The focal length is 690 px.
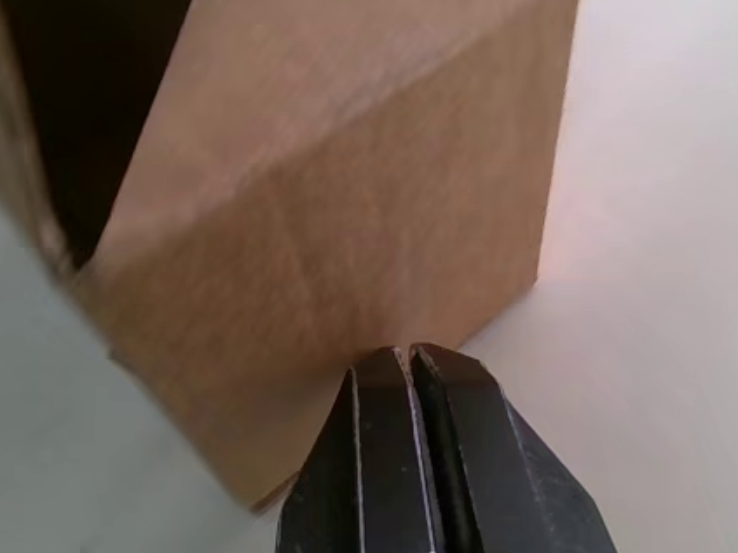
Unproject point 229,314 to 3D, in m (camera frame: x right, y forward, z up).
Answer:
(-0.015, 0.071, -0.004)

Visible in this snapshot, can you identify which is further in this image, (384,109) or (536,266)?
(536,266)

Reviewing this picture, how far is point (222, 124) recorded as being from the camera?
6.4 cm

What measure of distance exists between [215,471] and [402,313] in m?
0.03

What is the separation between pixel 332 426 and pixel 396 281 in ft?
0.07

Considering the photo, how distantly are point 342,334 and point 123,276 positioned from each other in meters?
0.03

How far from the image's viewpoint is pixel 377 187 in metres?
0.07

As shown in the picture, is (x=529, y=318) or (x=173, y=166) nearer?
(x=173, y=166)

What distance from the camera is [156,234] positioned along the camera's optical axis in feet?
0.20

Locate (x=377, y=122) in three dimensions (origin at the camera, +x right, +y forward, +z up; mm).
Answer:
(1, 70, 15)

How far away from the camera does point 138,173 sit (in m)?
0.06

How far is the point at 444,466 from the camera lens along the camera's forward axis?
68 mm

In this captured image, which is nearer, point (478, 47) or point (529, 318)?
point (478, 47)

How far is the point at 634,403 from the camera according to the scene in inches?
4.31

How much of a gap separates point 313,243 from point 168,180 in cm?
1.7

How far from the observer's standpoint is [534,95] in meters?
0.09

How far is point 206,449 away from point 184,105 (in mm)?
41

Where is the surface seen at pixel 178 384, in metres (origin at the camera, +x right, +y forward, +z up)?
(-0.020, 0.072, -0.012)

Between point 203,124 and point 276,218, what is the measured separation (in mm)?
11

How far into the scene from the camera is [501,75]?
0.08 metres

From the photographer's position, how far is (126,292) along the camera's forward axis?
6.1 cm
